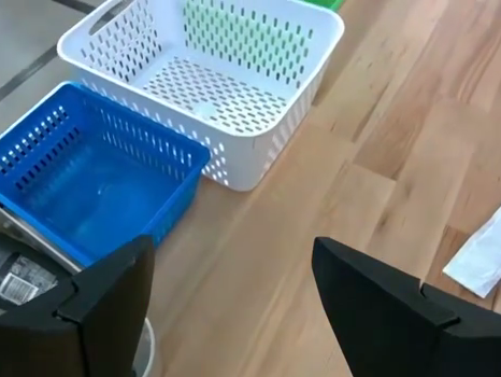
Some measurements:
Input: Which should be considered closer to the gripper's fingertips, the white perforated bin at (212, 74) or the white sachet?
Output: white sachet
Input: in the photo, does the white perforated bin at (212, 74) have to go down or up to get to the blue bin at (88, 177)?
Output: down
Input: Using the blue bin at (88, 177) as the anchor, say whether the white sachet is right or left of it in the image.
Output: right
